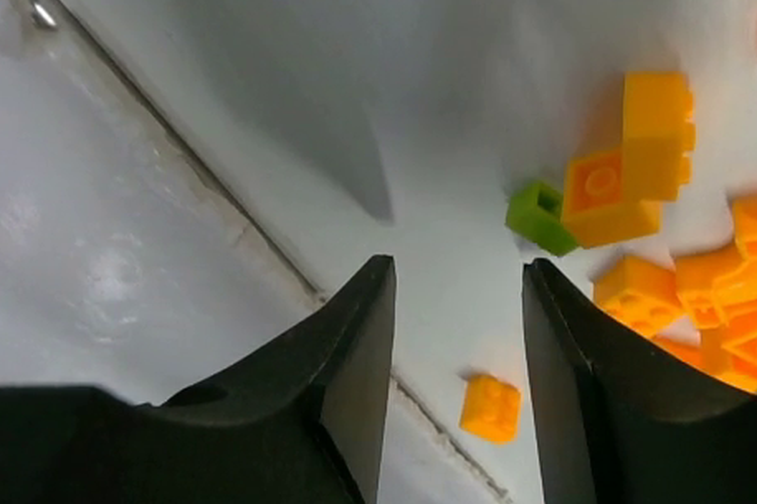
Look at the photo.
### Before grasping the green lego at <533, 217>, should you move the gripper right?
Yes.

